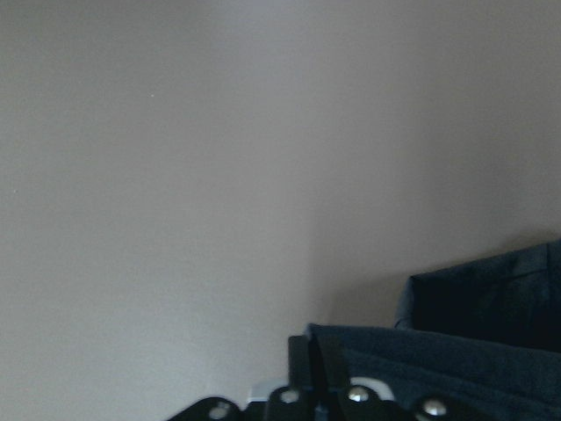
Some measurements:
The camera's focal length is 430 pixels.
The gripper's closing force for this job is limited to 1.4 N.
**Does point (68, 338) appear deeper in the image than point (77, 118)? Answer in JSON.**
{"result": false}

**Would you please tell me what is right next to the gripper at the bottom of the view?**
A dark blue fabric item.

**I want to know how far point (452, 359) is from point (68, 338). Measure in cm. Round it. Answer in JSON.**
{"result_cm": 22}

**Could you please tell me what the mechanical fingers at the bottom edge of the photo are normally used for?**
They are normally used for gripping and picking things up.

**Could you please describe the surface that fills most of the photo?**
A plain, pale greyish surface.

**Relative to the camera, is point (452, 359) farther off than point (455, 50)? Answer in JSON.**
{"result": false}

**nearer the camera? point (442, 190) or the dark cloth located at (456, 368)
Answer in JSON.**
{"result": "dark cloth located at (456, 368)"}

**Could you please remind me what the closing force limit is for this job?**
1.4 N

